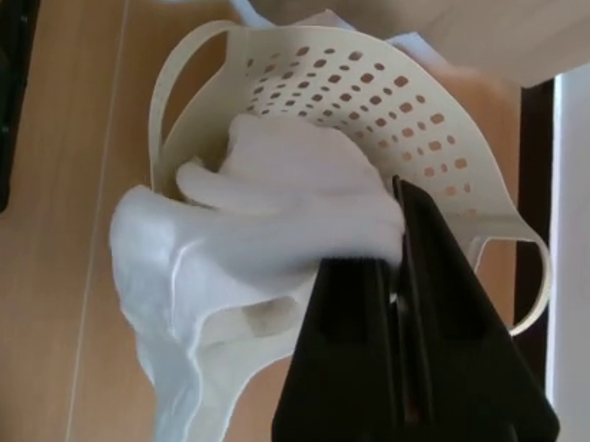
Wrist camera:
- the point at (247, 438) distance to camera (centimetres): 79.2
- the point at (37, 212) z distance from camera (centimetres): 72.6
- camera range to the point at (118, 72) (centimetres): 77.4
- farther object (the point at (474, 116) | the point at (418, 135)): point at (474, 116)
